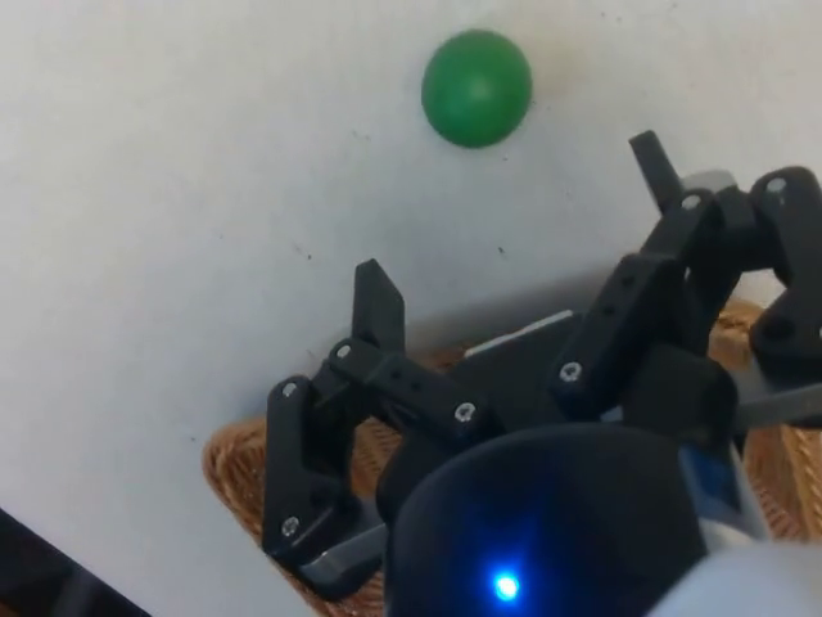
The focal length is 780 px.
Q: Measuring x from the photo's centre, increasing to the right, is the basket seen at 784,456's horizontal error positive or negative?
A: Positive.
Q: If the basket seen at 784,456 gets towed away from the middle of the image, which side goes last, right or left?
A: Left.
